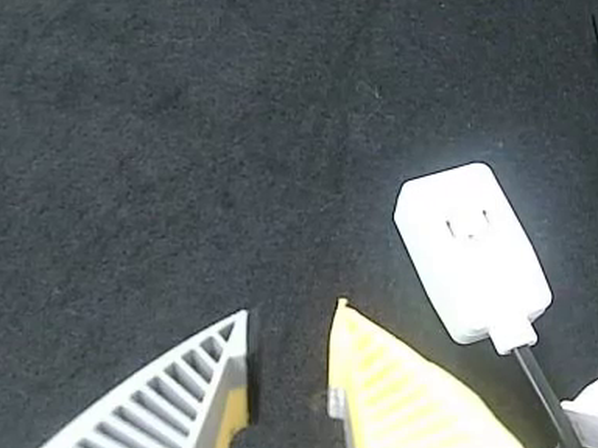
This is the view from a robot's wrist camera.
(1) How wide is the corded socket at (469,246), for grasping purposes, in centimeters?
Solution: 3.3 cm
